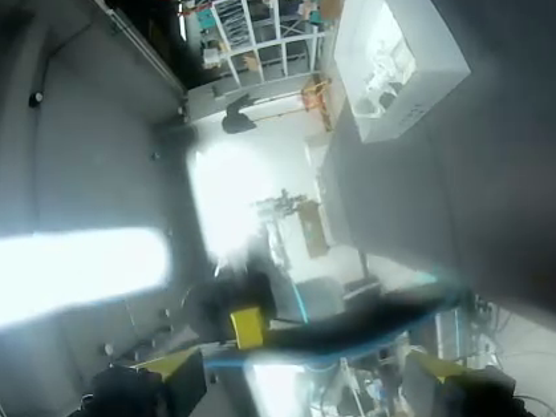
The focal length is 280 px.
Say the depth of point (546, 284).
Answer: Maybe 239 mm.
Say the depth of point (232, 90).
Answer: Maybe 5007 mm.
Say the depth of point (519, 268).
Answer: Maybe 301 mm.
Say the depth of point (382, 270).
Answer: Maybe 3756 mm.
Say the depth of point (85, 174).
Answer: Maybe 2731 mm.
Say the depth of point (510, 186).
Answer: Maybe 304 mm.
